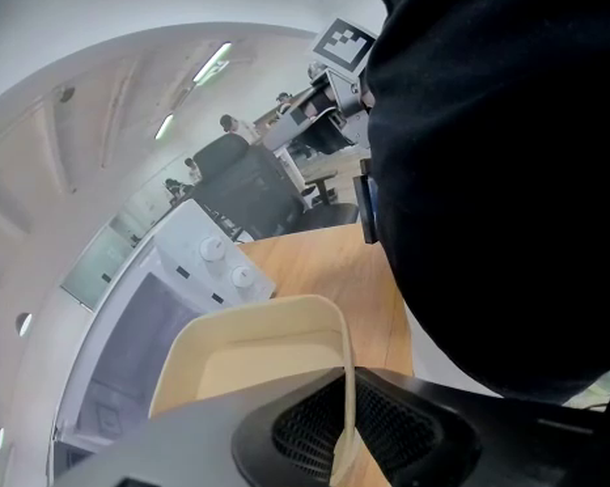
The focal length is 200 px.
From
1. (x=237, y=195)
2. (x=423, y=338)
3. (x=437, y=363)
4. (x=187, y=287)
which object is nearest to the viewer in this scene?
(x=437, y=363)

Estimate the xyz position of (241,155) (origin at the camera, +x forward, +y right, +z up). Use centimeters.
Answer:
(116.2, -38.7, 52.6)

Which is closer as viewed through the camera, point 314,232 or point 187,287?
point 187,287

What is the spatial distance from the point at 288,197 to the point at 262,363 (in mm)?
1300

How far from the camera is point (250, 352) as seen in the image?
0.513 feet

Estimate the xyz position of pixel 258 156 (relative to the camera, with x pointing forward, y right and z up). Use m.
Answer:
(1.234, -0.302, 0.546)

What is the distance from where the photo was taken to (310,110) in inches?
8.50

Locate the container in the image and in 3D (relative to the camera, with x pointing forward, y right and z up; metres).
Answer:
(253, 360), at (0.152, -0.048, -0.098)

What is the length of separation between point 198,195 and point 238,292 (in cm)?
88.0

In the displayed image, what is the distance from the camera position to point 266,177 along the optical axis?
1.26 m

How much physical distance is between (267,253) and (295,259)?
0.14 meters

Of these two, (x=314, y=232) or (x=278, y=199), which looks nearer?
(x=314, y=232)

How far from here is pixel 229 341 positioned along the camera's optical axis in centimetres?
16.5

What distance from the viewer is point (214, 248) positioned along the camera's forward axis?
1.056 ft

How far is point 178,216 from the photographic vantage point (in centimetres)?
29.5

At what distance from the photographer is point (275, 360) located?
147 mm

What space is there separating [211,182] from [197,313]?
90.1 cm

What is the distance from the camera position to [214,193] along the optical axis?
1.07 metres
